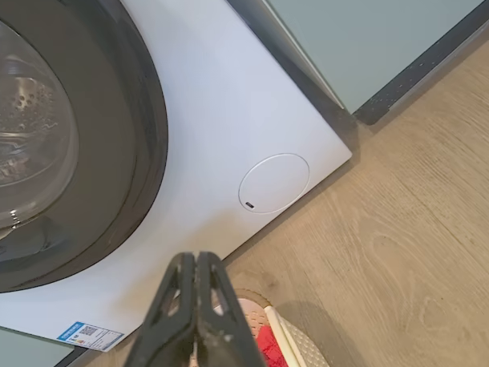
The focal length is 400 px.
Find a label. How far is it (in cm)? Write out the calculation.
Pixel: (85, 335)
Edge pixels: (66, 330), (115, 342)
Apparent span = sqrt((115 - 66)^2 + (342 - 330)^2) = 50 px
True span ≈ 10.1 cm
Distance from the camera = focal length * true span / apparent span = 400 * 10.1 / 50 = 80.8 cm
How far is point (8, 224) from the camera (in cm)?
53.4
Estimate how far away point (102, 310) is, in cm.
69.9
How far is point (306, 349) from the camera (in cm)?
43.5
